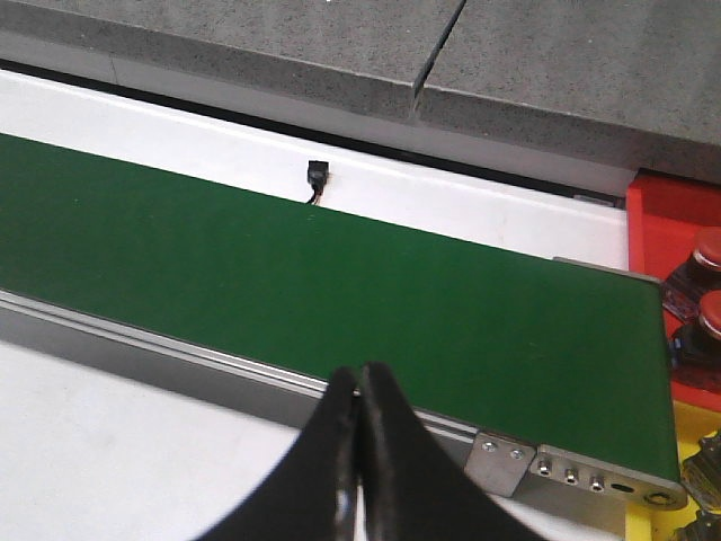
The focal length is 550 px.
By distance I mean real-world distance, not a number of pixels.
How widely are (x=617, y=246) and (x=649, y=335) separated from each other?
174 millimetres

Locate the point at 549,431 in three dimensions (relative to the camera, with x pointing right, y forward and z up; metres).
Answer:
(0.109, 0.316, -0.098)

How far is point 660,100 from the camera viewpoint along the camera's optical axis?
0.520m

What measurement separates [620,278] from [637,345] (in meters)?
0.057

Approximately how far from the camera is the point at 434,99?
52.7cm

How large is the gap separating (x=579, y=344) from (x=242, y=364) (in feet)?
0.702

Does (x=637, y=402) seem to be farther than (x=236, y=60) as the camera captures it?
No

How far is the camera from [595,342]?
0.360m

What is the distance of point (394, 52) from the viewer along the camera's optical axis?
56.4 centimetres

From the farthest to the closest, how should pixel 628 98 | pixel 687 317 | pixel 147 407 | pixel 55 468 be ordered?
pixel 628 98 > pixel 687 317 > pixel 147 407 > pixel 55 468

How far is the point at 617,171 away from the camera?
531 millimetres

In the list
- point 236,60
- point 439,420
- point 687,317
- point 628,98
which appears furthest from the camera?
point 236,60

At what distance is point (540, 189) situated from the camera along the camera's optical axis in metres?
0.572

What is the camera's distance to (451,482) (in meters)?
0.072

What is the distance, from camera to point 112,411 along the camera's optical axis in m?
0.388

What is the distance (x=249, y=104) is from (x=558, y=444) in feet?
1.540

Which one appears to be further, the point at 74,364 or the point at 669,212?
the point at 669,212

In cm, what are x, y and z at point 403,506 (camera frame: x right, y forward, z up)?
(0.6, 6.6, -3.0)

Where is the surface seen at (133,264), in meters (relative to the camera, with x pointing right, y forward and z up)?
(-0.157, 0.390, -0.005)

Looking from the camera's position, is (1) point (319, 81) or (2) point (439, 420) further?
(1) point (319, 81)

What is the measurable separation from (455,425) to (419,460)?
0.839ft

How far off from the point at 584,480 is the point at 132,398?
29.8 cm

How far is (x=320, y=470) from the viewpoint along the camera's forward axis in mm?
75
